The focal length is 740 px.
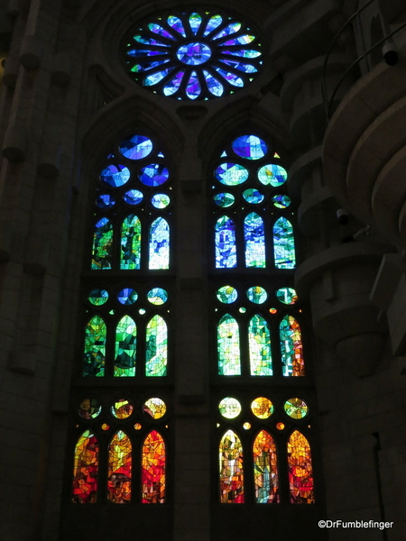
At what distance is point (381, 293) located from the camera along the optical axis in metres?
9.34

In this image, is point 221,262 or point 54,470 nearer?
point 54,470

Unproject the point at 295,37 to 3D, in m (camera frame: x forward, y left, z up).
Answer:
(13.59, -1.70, 4.30)

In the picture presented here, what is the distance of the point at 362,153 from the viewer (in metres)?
7.82

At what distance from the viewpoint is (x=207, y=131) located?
46.8ft

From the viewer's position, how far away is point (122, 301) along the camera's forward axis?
501 inches

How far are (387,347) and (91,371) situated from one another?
4715mm

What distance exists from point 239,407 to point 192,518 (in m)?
1.93

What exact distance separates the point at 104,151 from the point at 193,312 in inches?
164

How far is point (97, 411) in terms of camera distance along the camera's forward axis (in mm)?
11680

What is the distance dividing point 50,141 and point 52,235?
6.14 ft

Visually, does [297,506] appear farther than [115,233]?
No

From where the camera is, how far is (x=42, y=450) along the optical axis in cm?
1069

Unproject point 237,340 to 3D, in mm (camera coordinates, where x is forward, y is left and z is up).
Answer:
(12312, -580, -1167)

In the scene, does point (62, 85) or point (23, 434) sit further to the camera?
point (62, 85)

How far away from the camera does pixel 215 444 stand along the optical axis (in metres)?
11.3

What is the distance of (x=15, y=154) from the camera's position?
12.3 m

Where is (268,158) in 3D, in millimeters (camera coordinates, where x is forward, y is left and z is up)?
(14281, -1267, 2175)

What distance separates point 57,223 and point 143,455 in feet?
13.2

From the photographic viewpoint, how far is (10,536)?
386 inches

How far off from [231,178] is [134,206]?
193 cm
